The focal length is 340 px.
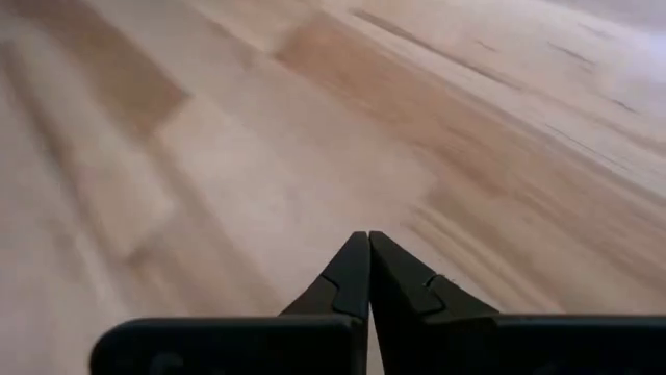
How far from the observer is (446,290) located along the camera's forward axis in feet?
0.221

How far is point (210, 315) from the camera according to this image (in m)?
0.132

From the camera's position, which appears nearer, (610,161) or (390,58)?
(610,161)

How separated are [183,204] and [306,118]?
0.070 m

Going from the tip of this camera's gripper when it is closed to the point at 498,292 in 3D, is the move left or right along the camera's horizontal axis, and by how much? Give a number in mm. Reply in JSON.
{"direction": "right", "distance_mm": 41}

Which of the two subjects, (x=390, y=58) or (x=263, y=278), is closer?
(x=263, y=278)

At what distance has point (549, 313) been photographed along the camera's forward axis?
103 mm

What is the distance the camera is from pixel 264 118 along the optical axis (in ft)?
0.544

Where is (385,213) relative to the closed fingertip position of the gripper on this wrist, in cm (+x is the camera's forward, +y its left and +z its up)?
(2.1, -0.7, 0.9)

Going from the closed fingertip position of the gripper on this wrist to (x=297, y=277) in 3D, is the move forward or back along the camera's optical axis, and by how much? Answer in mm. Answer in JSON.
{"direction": "forward", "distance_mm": 20}

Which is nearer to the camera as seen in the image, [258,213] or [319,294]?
[319,294]

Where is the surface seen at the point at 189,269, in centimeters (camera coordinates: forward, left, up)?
(14.3, 6.4, -3.5)

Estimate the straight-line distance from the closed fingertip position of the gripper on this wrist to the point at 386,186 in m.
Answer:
0.032

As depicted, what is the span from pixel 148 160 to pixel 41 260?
7.2 centimetres

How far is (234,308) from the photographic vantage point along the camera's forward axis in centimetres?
13.0

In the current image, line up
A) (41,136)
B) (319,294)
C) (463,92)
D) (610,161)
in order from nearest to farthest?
1. (319,294)
2. (610,161)
3. (463,92)
4. (41,136)

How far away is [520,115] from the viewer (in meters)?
0.131

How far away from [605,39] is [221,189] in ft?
0.569

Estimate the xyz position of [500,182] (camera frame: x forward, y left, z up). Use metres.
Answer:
(0.123, -0.058, 0.002)

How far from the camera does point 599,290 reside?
102 mm

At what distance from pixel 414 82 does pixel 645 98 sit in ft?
0.275

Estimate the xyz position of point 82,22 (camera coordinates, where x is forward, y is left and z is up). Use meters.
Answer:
(0.256, 0.198, 0.127)

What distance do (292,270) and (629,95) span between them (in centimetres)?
14.1

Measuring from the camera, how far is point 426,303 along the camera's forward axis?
62 millimetres

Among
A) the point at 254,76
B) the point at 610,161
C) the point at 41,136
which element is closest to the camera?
the point at 610,161

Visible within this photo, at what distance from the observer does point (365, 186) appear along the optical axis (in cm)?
13.6

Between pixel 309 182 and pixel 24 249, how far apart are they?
0.159m
